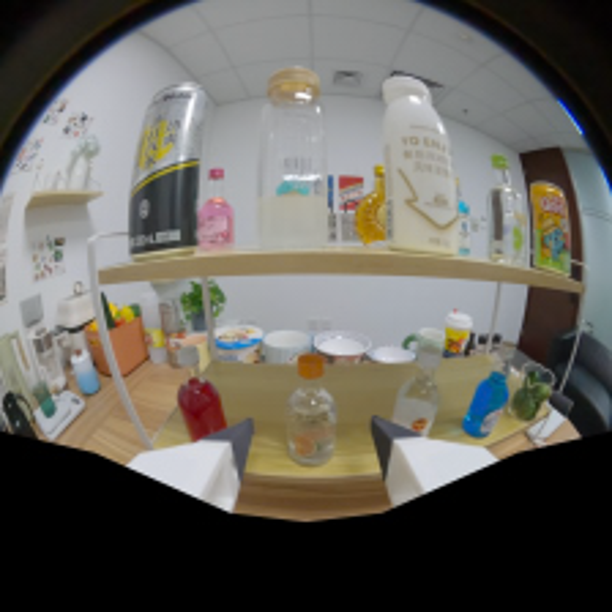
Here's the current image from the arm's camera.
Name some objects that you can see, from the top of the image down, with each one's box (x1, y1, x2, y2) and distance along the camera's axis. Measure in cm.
clear glass bottle: [260, 66, 328, 249]; 11.9 cm
white milk bottle: [382, 76, 459, 254]; 11.7 cm
black and silver can: [128, 82, 208, 260]; 11.5 cm
yellow glass bottle: [355, 164, 385, 246]; 22.9 cm
pink bottle: [197, 169, 235, 251]; 23.0 cm
clear glass bottle: [456, 178, 470, 257]; 21.1 cm
clear glass bottle: [393, 328, 445, 437]; 16.0 cm
red liquid bottle: [178, 347, 227, 443]; 16.4 cm
white bowl: [369, 347, 415, 363]; 67.2 cm
clear bottle with orange cap: [287, 352, 336, 467]; 15.4 cm
blue bottle: [462, 372, 508, 437]; 15.7 cm

